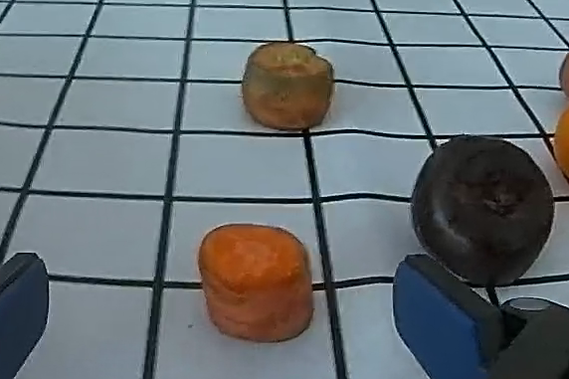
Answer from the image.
Q1. If the orange carrot chunk were moved halfway toward the dark round fruit at pixel [484, 211], would it then be right of the dark round fruit at pixel [484, 211] in the camera's view?
A1. no

Q2. Gust hitting the dark round fruit at pixel [484, 211] on its centre-facing side: would it move left or right in the photo?
A2. right

Q3. Counting pixel rows from the top of the image, which of the dark round fruit at pixel [484, 211] or the orange carrot chunk has the lower row index?
A3. the dark round fruit

